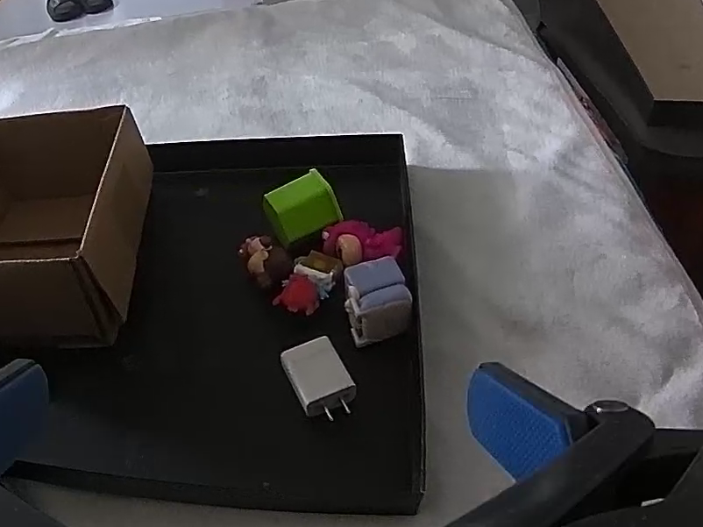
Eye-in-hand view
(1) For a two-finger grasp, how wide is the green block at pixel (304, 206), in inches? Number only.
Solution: 2.3
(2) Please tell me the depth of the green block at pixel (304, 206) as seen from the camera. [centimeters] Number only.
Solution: 53.3
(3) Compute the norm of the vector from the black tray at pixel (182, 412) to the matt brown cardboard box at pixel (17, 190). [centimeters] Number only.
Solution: 31.4
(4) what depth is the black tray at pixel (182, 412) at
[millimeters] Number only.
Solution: 448
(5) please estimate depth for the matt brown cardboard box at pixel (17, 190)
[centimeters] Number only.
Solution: 63.5
